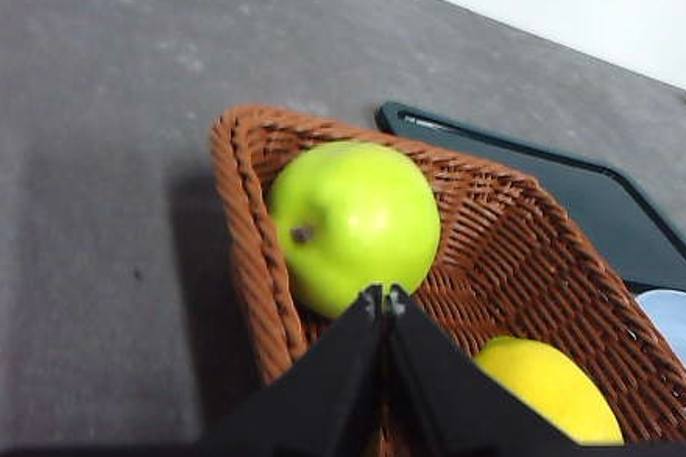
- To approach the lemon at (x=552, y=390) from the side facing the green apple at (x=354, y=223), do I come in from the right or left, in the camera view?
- left
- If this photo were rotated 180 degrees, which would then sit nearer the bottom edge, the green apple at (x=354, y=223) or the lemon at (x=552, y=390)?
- the green apple
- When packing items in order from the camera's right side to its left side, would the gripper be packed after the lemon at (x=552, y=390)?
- yes
